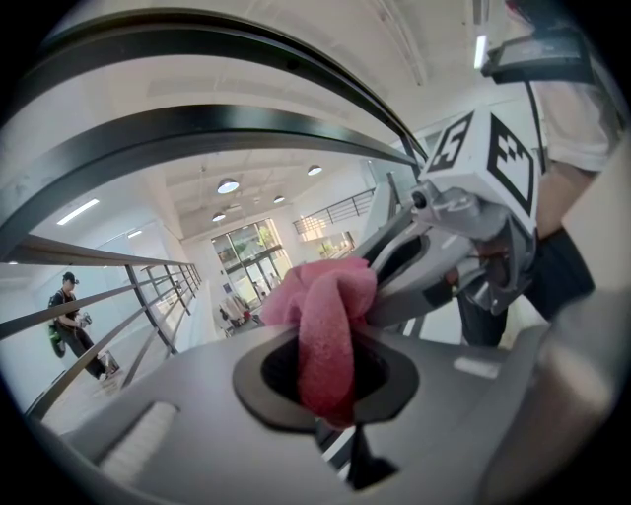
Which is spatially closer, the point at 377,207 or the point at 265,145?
the point at 265,145

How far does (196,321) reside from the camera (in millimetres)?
1461

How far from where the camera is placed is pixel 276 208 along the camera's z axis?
724.2cm

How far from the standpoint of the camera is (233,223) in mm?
6217

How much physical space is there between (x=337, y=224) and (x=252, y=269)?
4540mm

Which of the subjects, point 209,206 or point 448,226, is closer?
point 448,226

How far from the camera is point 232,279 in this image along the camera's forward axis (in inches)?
243.82

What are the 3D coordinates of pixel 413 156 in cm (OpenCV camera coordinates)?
(49.2, -46.7, 61.6)

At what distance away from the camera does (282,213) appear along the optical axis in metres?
7.364

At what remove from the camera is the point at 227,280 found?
6010 mm

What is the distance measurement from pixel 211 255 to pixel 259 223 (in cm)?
273.7

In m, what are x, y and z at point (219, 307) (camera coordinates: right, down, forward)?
(-4.298, 2.641, 5.539)

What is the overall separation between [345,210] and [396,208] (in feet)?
6.883

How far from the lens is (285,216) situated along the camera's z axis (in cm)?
743.1

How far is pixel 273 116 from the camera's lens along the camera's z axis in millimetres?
107

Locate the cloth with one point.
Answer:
(326,329)

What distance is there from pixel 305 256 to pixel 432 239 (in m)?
7.808

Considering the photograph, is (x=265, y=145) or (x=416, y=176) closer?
(x=265, y=145)
